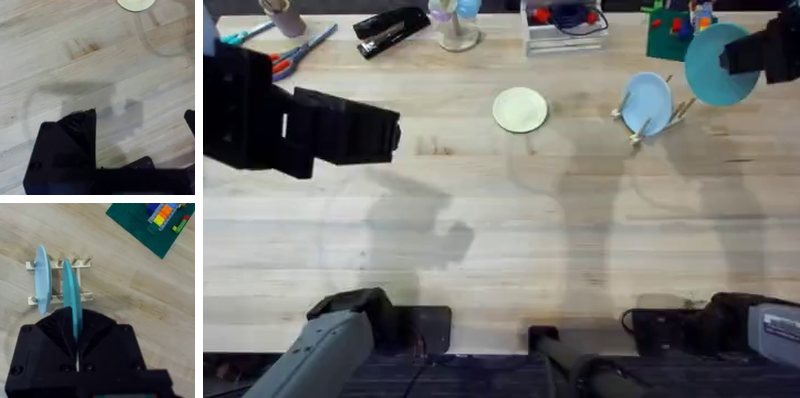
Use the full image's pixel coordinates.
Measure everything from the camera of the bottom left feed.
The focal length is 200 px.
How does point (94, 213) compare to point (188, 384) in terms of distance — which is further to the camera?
point (188, 384)

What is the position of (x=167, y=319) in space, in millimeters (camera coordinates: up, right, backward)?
(-42, 152, -459)

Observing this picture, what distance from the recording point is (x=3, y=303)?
0.364 metres

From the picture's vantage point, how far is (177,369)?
463 millimetres

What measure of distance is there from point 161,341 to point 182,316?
7.6 centimetres

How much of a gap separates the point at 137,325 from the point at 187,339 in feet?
0.404

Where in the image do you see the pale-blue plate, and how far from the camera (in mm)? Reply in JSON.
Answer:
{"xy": [41, 279], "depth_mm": 331}

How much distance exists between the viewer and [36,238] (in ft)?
1.255

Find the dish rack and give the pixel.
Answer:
(59, 283)

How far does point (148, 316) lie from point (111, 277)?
119 mm

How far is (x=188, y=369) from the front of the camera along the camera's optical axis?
471 mm

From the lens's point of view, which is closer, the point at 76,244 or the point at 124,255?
the point at 76,244

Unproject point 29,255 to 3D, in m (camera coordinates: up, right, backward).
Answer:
(0.090, -0.134, -0.378)

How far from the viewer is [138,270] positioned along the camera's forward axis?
0.442 meters

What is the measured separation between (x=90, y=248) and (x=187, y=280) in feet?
0.768

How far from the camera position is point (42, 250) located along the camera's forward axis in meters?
0.296

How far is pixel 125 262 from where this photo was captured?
434 mm

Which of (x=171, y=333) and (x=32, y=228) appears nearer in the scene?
(x=32, y=228)

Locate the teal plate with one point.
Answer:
(72, 295)

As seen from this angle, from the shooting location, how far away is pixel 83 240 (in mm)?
409
